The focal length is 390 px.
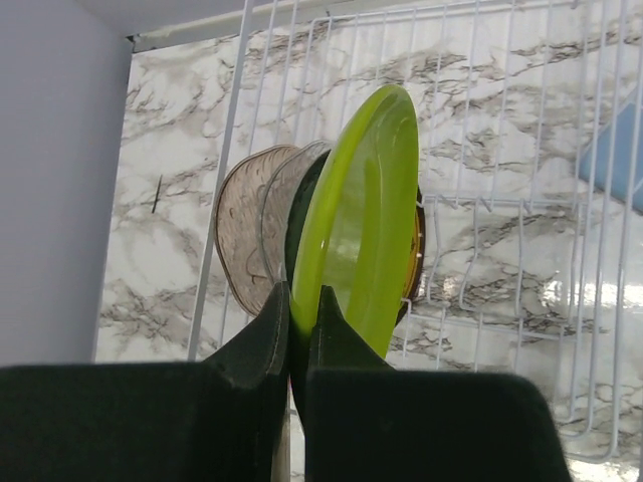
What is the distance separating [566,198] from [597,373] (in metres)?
0.147

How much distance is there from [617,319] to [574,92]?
20.0 centimetres

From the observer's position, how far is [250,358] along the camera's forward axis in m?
0.080

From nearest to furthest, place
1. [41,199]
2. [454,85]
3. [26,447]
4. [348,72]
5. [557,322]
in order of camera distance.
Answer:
[26,447] < [557,322] < [454,85] < [348,72] < [41,199]

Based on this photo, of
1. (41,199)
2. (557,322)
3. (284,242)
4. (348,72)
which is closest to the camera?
(284,242)

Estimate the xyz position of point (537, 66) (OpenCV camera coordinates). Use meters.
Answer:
(0.198, -0.166, 0.361)

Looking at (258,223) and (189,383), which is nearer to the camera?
(189,383)

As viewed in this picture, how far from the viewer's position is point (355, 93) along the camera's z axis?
420 mm

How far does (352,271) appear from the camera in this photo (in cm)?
18.9

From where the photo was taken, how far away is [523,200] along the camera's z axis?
351 mm

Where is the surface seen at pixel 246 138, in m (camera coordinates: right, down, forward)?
(-0.091, -0.126, 0.459)

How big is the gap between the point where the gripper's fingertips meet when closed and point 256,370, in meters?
0.077

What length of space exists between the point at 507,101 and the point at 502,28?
0.248ft

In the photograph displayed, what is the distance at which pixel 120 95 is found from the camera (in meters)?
0.555

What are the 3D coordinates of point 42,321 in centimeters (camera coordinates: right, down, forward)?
(-33.9, 9.2, 46.9)

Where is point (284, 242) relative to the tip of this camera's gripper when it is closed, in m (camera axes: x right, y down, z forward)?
(-0.020, -0.021, 0.114)

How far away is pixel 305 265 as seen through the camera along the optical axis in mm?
104

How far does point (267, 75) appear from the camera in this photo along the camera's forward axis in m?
0.461

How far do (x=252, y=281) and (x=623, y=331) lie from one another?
0.981 ft

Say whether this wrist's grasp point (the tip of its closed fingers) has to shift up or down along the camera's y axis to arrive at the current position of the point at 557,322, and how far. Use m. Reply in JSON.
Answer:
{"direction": "down", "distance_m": 0.047}

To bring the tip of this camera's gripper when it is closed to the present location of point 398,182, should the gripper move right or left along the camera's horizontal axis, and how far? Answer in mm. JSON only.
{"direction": "right", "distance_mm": 44}

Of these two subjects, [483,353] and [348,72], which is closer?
[483,353]

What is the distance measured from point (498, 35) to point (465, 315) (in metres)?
0.271

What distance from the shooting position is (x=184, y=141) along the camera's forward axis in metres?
0.489

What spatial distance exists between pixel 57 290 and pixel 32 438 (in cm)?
55.1

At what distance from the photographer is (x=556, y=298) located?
1.093ft
